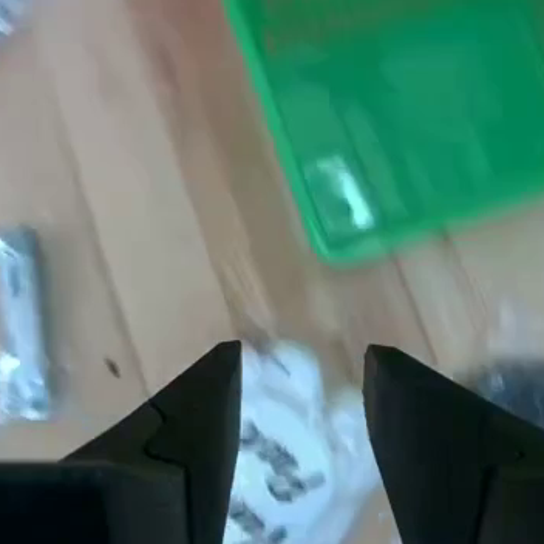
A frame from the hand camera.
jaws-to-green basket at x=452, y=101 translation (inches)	right 3, up 2 and forward 6
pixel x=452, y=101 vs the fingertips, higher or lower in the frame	higher
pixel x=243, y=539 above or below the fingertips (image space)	below
